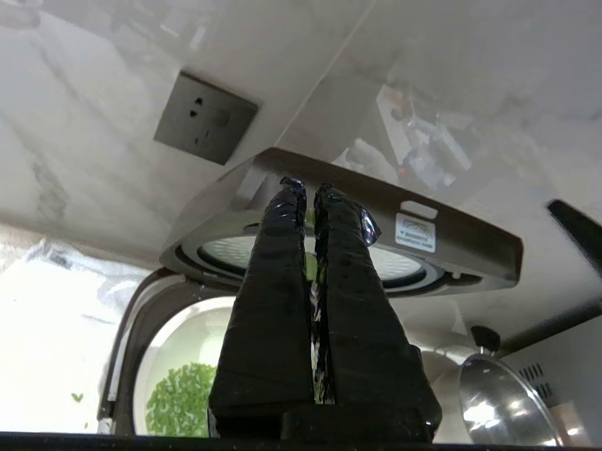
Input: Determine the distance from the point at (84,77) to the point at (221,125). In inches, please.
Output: 5.6 in.
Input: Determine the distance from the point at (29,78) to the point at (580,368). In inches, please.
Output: 37.3 in.
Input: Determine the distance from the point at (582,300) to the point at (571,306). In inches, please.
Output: 0.9 in.
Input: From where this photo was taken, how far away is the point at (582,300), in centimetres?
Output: 76.8 cm.
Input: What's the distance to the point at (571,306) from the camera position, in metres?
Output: 0.784 m.
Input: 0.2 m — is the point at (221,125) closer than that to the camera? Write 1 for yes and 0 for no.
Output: 0
